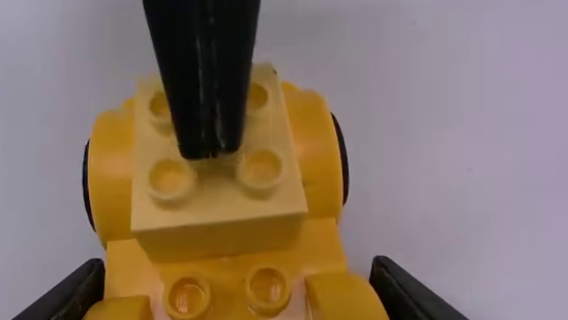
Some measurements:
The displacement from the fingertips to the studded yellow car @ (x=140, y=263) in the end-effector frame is 0.9 inches left, 0.4 inches up and 0.2 inches back.
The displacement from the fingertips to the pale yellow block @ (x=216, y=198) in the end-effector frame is 0.2 inches left, 1.1 inches up and 0.3 inches back.
